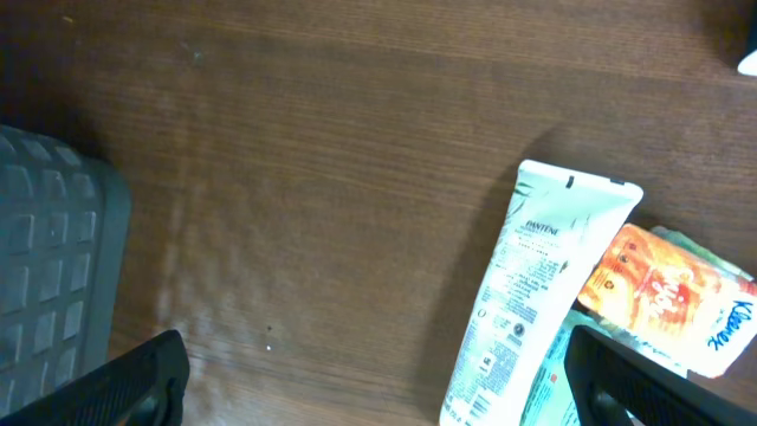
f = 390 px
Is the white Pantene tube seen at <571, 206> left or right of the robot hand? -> The white Pantene tube seen at <571, 206>? right.
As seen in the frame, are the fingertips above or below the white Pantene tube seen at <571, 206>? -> The fingertips appear below the white Pantene tube seen at <571, 206> in the frame.
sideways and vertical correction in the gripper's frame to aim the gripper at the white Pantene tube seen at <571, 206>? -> Move 11.6 centimeters right and 2.5 centimeters down.
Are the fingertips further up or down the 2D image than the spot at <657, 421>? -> In the 2D image, the fingertips appear further up.
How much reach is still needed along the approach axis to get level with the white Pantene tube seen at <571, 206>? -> Around 13.8 centimeters forward.
